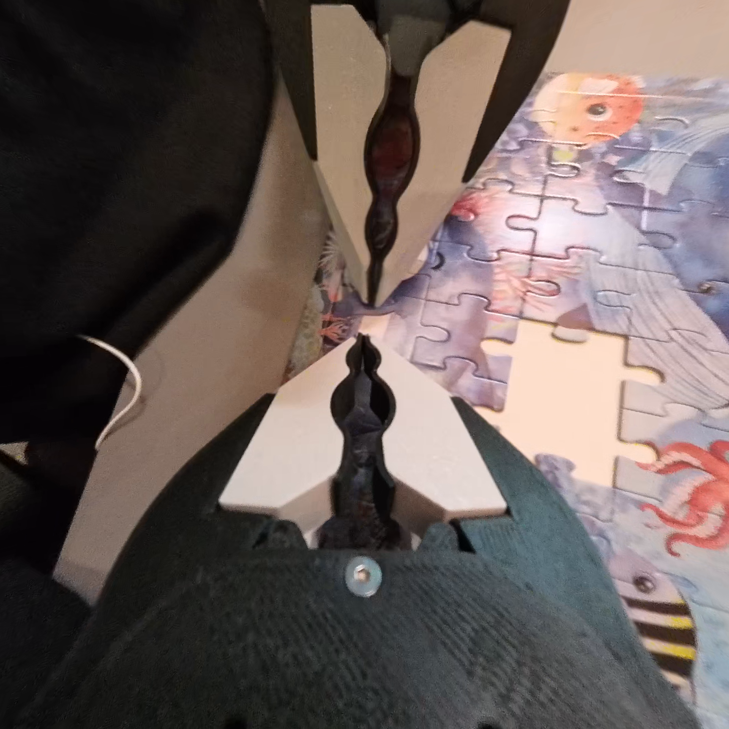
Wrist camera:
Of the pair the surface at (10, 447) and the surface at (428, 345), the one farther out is the surface at (10, 447).
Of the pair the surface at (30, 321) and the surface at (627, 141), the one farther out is the surface at (627, 141).
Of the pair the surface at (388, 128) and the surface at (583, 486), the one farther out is the surface at (388, 128).
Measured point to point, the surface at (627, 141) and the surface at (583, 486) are 18.0 centimeters apart.
